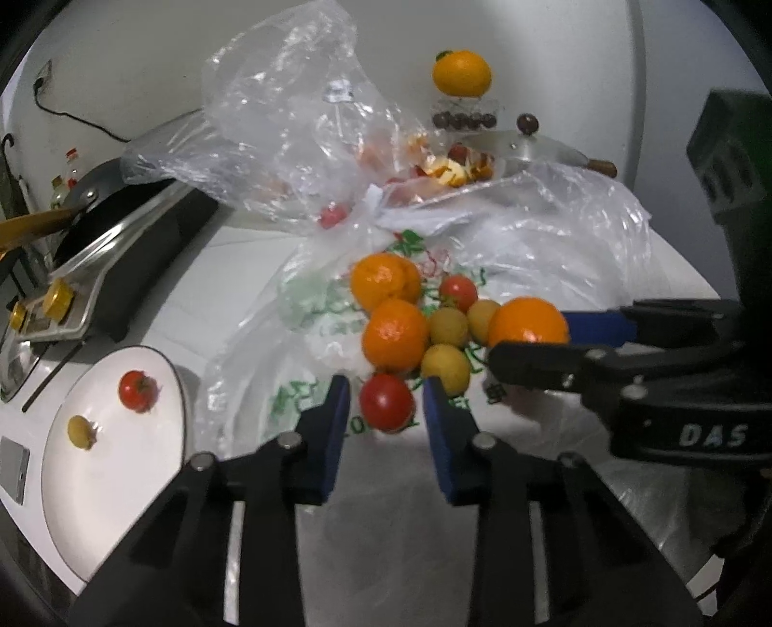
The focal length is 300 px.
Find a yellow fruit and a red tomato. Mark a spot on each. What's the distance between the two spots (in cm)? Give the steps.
Yellow fruit: at (446, 362), depth ≈ 14.1 cm
Red tomato: at (387, 403), depth ≈ 13.0 cm
Difference across the image ≈ 3.4 cm
Depth difference = 14.1 - 13.0 = 1.1 cm
Distance = sqrt(difference across the image^2 + depth difference^2) = sqrt(3.4^2 + 1.1^2) = 3.6 cm
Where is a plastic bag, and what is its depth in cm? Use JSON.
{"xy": [290, 136], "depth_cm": 24.4}
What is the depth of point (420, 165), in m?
0.359
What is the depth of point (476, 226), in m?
0.211
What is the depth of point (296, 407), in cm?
15.3
